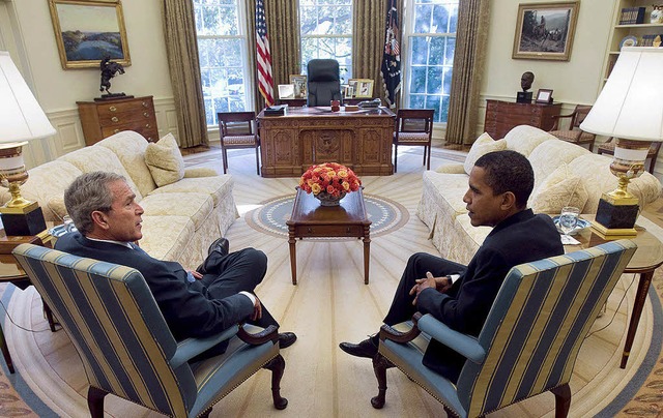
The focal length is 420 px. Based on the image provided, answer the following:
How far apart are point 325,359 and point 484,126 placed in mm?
5456

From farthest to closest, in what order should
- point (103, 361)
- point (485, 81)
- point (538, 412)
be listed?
point (485, 81) → point (538, 412) → point (103, 361)

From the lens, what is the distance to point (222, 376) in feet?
5.11

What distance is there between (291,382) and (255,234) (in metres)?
1.93

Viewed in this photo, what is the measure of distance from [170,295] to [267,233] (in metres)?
2.47

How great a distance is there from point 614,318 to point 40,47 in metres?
6.42

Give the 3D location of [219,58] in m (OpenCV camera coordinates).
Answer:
(-1.94, -2.60, 7.20)

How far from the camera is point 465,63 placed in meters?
6.73

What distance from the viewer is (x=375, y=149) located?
5.51 meters

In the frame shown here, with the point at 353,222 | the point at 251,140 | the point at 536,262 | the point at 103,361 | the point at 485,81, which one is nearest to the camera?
the point at 536,262

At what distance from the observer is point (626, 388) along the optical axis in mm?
1990

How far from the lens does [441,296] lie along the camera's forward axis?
1.58 metres

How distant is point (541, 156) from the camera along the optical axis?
3369 millimetres

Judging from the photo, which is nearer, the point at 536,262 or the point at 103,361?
the point at 536,262

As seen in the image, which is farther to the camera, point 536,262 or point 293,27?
point 293,27

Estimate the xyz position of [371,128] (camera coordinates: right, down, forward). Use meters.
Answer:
(0.52, -1.04, 5.42)

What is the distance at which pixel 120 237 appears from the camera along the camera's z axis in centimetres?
150

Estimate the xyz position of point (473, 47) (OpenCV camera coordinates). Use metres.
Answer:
(2.25, -2.56, 6.61)

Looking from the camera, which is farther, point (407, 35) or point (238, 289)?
point (407, 35)

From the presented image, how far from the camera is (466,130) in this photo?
6.97 m

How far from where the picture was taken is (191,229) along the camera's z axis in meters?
2.98

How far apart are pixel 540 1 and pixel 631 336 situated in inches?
216

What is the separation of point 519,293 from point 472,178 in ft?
1.68
